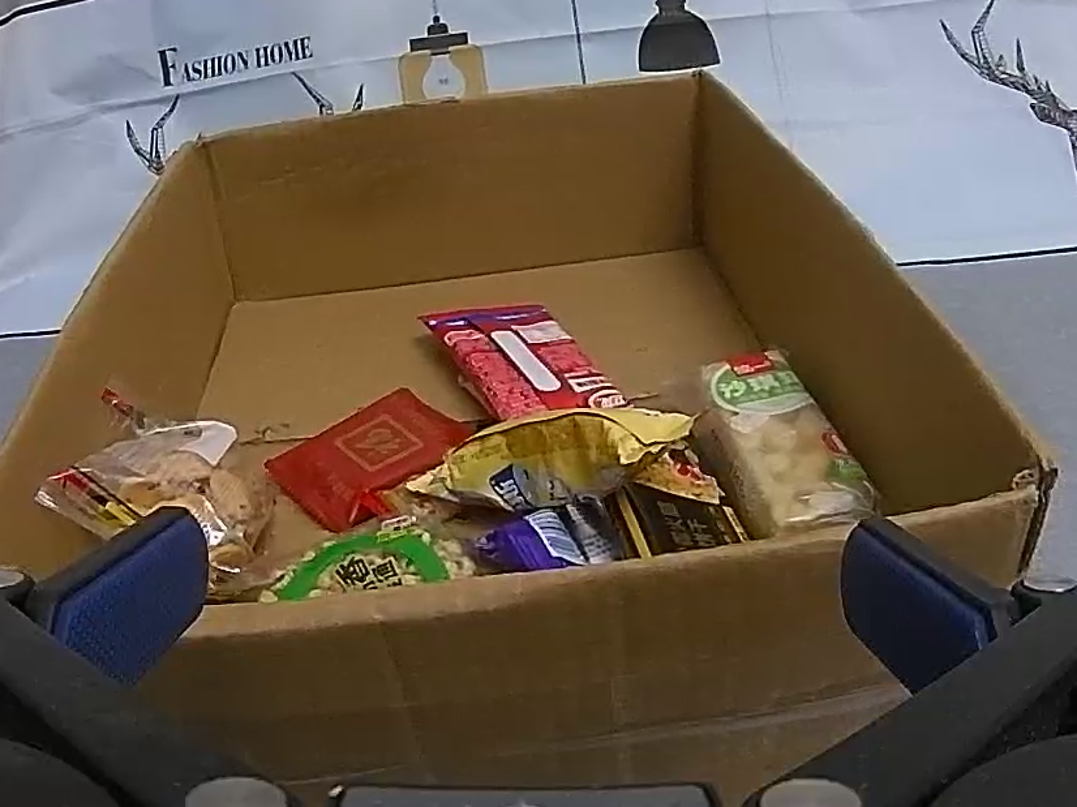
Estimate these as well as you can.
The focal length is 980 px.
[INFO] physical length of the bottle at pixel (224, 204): Bottle not found.
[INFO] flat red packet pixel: (363, 453)
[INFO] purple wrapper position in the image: (541, 541)
